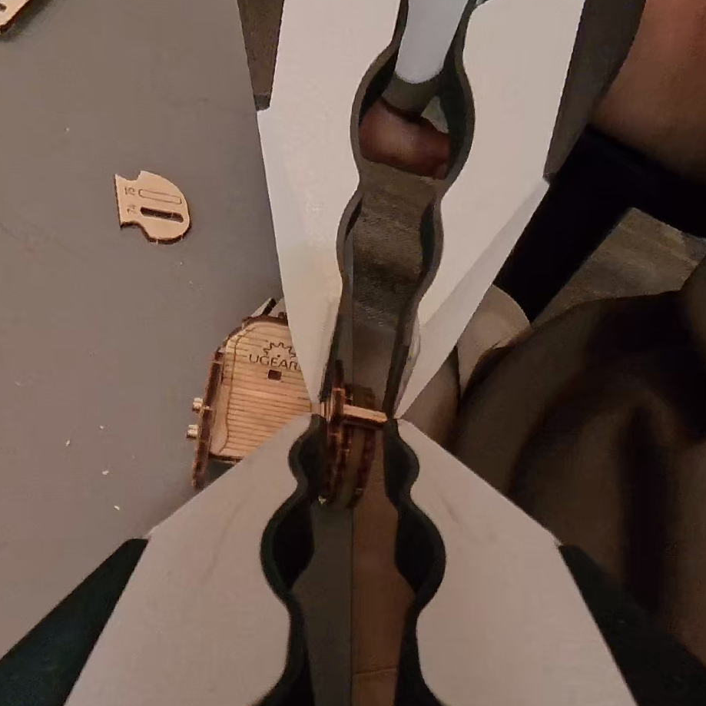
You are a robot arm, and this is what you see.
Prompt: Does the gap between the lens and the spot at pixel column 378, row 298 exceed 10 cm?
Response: Yes

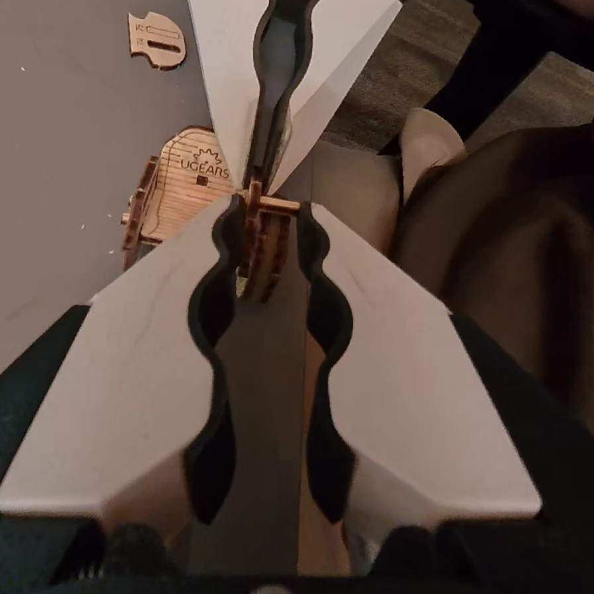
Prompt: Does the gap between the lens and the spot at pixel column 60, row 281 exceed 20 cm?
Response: No

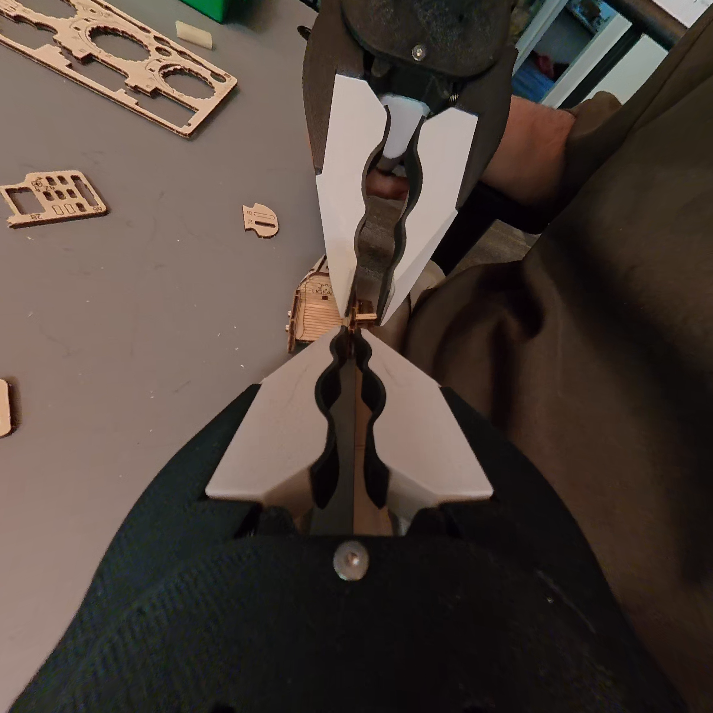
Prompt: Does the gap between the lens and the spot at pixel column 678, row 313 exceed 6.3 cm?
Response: Yes

